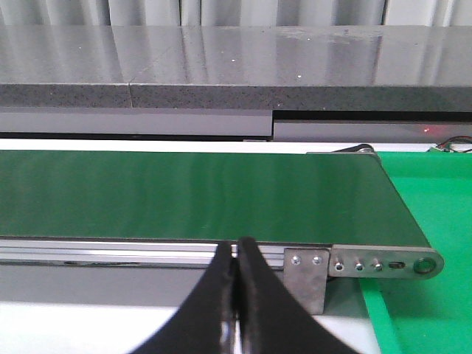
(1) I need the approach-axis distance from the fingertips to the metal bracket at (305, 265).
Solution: About 13.6 cm.
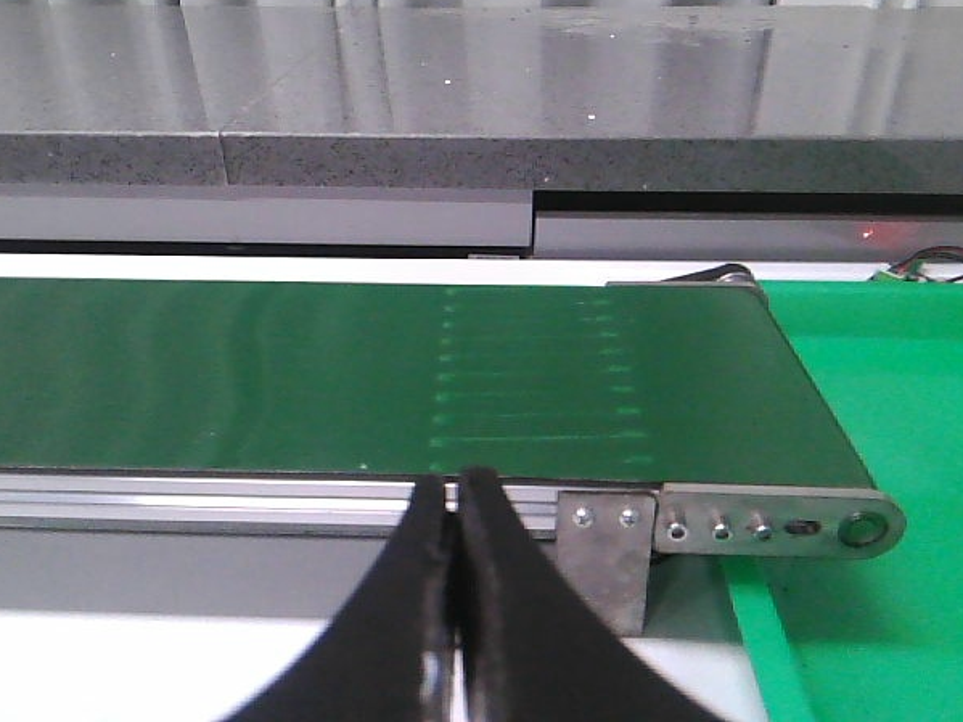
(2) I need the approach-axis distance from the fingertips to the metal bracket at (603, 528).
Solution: About 13.7 cm.
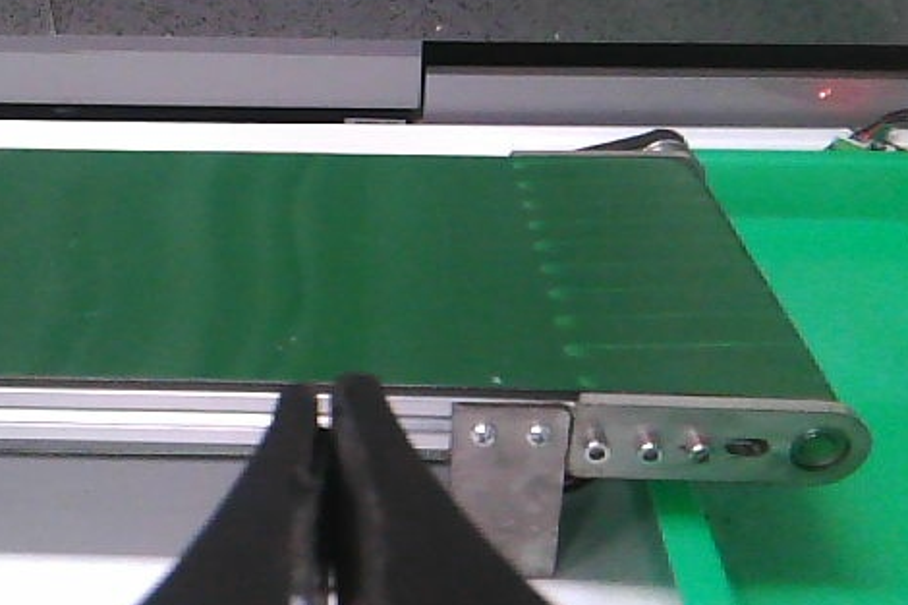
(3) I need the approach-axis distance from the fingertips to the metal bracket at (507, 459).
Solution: About 13.7 cm.
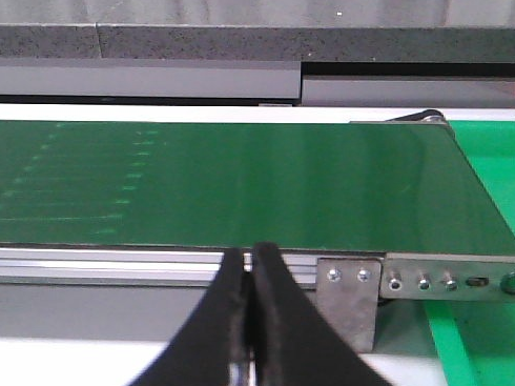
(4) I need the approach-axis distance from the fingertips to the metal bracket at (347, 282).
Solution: About 13.7 cm.
